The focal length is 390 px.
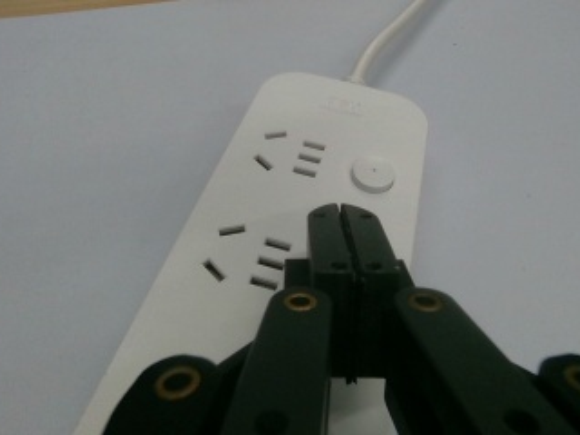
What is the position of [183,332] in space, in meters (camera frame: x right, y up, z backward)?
(-0.027, -0.029, -0.100)

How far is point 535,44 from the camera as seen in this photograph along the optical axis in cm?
24.5

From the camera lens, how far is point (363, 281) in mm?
75

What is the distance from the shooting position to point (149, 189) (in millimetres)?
163

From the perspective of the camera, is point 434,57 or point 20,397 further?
point 434,57

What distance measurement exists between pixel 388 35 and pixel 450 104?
49mm

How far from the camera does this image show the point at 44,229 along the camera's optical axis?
150 mm

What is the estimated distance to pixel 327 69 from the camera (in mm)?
216

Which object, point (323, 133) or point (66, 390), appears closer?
point (66, 390)

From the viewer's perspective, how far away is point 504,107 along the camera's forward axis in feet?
0.682

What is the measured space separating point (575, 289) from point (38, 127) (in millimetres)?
237

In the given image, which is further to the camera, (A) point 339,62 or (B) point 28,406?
(A) point 339,62

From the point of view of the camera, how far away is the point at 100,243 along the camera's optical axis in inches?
5.82

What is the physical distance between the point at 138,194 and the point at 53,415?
82 mm

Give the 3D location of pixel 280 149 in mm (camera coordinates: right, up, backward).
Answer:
(-3, 24, -137)

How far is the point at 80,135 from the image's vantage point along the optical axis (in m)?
0.179

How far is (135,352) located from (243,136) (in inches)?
3.09

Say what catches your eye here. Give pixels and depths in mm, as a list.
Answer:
- power strip [296, 182]: 129 mm
- round button [372, 173]: 131 mm
